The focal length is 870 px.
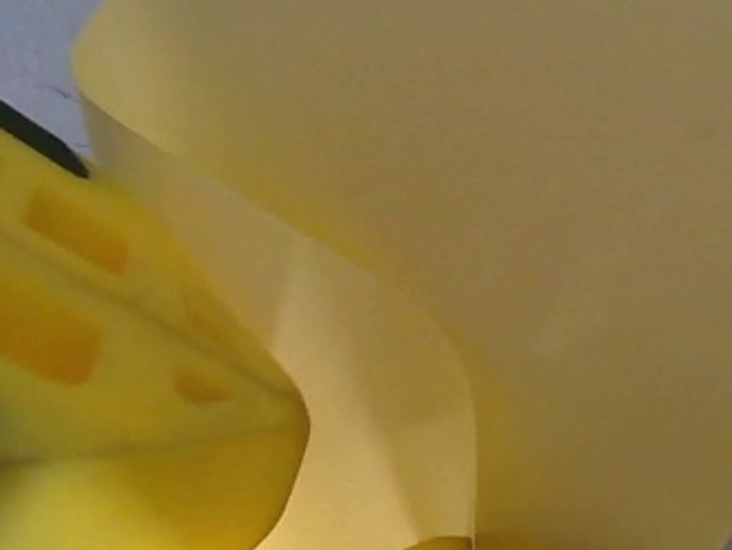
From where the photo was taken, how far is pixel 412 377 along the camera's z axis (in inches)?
3.84

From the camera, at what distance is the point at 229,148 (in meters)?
0.110

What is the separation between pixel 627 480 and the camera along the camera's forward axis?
84 mm

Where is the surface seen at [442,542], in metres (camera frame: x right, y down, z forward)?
(0.008, 0.027, 0.088)

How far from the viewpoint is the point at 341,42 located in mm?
98

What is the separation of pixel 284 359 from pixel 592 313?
41mm

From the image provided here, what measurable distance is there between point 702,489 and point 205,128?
73 mm

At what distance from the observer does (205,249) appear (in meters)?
0.114

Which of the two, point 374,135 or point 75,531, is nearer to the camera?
point 75,531

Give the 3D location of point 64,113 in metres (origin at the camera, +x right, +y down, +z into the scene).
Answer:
(-0.042, -0.023, 0.127)

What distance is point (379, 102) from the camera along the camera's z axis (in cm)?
9.6

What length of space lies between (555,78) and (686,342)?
0.094 feet

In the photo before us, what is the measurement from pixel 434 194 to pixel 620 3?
2.8 centimetres

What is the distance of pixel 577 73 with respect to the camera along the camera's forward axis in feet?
0.270

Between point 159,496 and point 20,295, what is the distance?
0.060 ft

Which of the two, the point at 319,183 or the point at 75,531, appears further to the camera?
the point at 319,183

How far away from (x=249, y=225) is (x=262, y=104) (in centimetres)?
1.5

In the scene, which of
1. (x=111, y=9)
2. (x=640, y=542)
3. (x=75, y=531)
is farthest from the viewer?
(x=111, y=9)

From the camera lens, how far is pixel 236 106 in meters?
0.109

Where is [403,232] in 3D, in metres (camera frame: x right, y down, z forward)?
(0.004, -0.005, 0.096)

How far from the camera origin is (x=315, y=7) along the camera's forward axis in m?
0.100

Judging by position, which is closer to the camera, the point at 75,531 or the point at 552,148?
the point at 75,531

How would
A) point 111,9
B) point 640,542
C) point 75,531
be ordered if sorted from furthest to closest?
point 111,9
point 640,542
point 75,531
